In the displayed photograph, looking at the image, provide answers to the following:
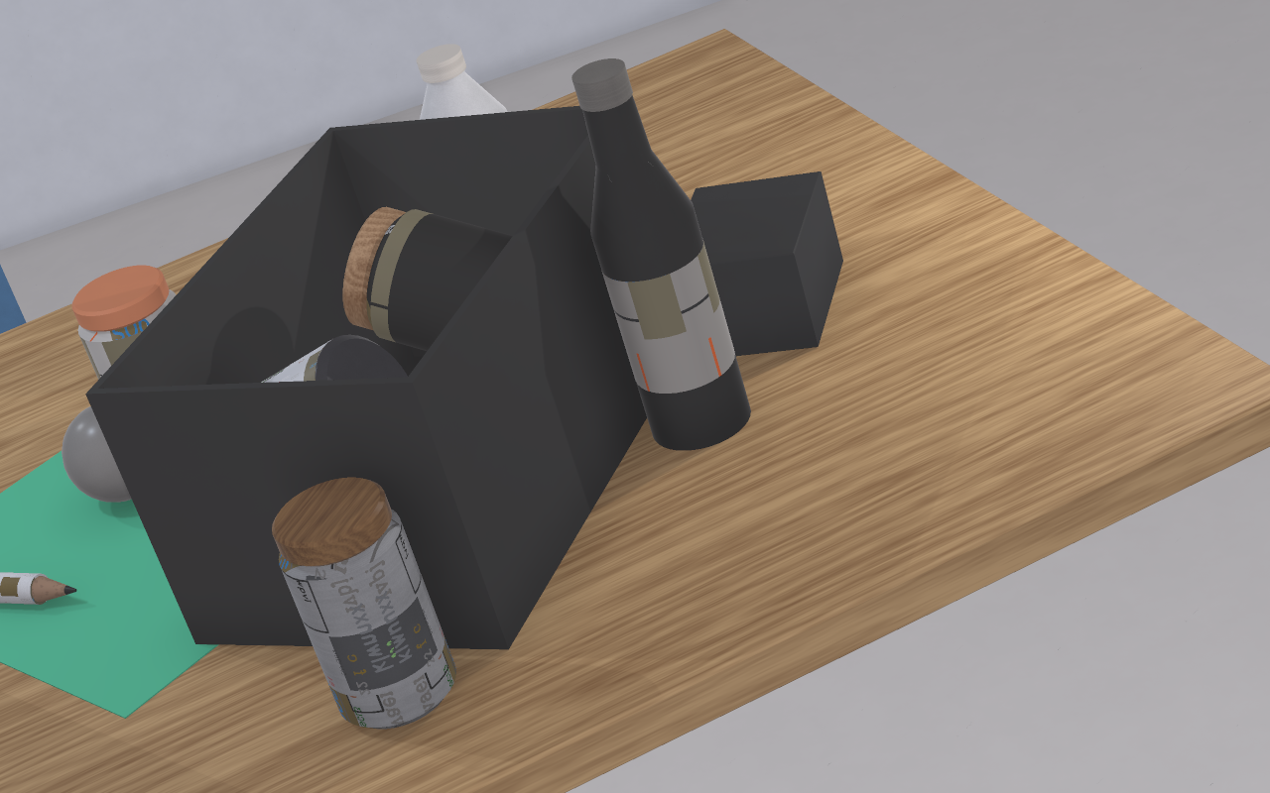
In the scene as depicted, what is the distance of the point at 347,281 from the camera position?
1.41 meters

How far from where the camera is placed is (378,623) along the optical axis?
124.1 centimetres

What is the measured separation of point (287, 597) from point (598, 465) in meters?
0.20

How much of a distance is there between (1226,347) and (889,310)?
221 mm

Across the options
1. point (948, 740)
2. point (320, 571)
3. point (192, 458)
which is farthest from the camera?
point (948, 740)

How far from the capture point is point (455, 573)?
1291 millimetres

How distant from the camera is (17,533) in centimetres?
155.9

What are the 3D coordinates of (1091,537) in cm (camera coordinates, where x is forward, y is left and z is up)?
(267.3, -49.4, -15.3)

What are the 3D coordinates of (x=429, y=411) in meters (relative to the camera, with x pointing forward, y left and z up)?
(1.241, 0.103, -0.008)

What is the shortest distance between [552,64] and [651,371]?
2866 millimetres

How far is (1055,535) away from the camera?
4.267 ft

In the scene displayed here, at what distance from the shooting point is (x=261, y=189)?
4.09 m

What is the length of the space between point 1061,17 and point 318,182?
2.52 m

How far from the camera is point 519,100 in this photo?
412.4cm

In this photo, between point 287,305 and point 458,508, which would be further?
point 287,305

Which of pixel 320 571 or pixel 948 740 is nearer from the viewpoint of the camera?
pixel 320 571

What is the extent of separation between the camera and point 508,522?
1.31 meters
